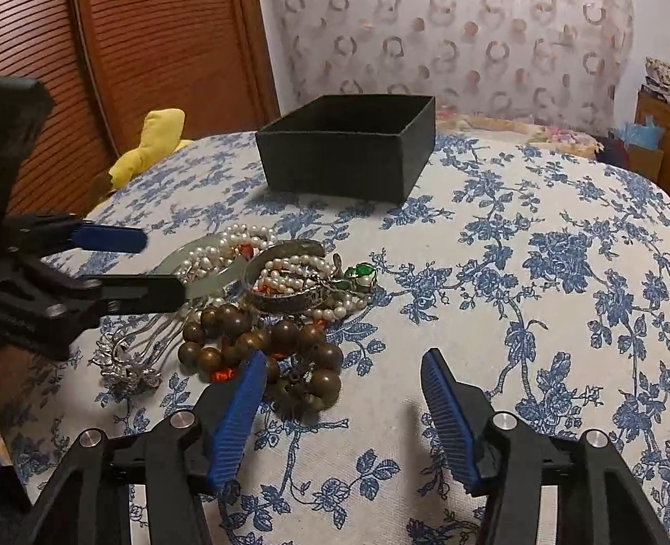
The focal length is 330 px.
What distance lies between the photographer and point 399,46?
1695 millimetres

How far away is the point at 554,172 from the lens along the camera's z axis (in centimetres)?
26.3

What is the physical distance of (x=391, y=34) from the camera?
165.6 centimetres

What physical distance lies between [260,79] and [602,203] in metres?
1.461

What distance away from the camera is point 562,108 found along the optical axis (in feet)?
4.887

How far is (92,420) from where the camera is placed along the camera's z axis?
0.139 m

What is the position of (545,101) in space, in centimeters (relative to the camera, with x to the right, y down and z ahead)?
(128.2, -105.2, 152.3)

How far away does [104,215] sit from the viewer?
13.46 inches

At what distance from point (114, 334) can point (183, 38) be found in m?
1.140

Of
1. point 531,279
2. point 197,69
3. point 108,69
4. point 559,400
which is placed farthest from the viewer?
point 197,69

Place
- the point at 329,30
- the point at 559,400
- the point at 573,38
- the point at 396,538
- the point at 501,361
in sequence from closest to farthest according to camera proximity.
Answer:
the point at 396,538
the point at 559,400
the point at 501,361
the point at 573,38
the point at 329,30

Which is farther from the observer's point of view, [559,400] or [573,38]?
[573,38]

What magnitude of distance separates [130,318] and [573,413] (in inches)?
10.42

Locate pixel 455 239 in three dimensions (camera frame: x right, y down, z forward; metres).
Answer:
(0.079, -0.021, 0.207)

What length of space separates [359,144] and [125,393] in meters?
0.222

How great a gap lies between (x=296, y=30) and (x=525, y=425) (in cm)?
247.2

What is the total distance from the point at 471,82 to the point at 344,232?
2021 mm

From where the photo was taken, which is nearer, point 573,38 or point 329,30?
point 573,38

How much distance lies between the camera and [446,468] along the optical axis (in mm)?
108

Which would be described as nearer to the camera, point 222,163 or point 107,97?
point 222,163

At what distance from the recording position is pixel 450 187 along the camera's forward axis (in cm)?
25.7

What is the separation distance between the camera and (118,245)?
20.0cm

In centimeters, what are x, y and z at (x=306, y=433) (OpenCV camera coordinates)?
(-1.2, 6.8, 12.9)
